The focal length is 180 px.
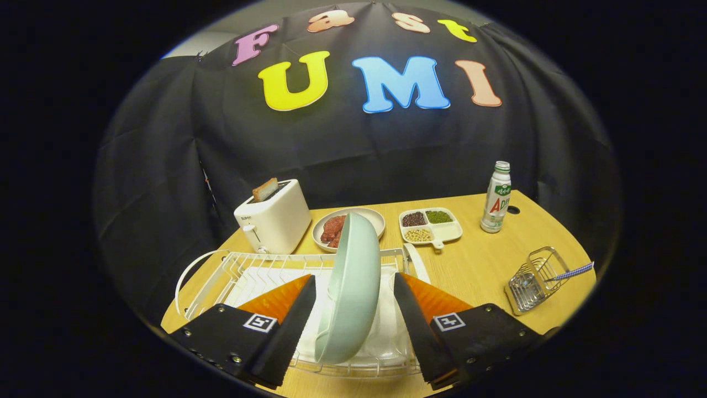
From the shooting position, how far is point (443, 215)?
1.604ft

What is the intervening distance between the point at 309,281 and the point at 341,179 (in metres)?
0.66

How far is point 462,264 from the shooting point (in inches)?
12.89

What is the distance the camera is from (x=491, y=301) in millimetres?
210

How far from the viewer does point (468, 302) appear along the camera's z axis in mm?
231

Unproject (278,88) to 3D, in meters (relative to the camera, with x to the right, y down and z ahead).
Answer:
(-0.350, -0.590, 0.568)

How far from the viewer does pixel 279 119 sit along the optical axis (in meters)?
0.64

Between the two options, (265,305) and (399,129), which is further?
(399,129)

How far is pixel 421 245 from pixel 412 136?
49.6cm

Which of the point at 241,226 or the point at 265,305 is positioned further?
the point at 241,226

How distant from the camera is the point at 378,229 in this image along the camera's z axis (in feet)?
1.61

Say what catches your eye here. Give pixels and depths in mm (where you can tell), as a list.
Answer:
- small wire basket (536, 276)
- bottle (496, 198): 351 mm
- white toaster (273, 224): 386 mm
- white wire dish rack (221, 271)
- spoon (574, 272)

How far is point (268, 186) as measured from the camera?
1.501 ft

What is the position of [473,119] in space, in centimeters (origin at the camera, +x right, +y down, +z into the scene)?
(50.2, -43.7, 58.7)

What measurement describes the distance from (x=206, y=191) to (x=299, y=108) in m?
0.71

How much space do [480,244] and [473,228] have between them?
77mm

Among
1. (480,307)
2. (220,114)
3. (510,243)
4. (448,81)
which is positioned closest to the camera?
(480,307)

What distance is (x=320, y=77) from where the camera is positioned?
551 mm
